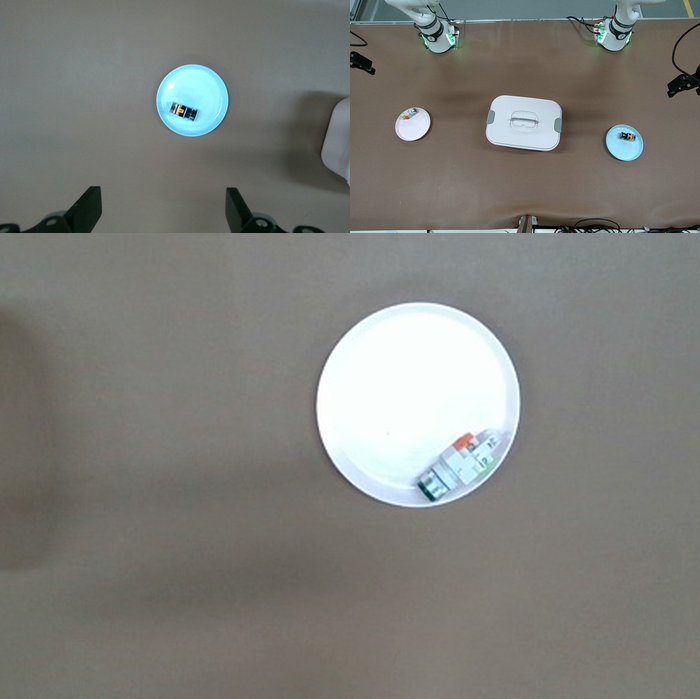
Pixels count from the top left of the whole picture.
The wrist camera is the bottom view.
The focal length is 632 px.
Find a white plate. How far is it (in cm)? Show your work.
Pixel: (399, 383)
Opposite edges: (417, 303), (417, 508)
Size in the image = 508 - 303 = 205 px
Real size ≈ 18.5 cm
Distance from the camera = focal length · real size / size in the image = 632 · 18.5 / 205 = 57.0 cm
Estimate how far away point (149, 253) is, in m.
0.561
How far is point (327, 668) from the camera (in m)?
0.646
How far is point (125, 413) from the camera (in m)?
0.592
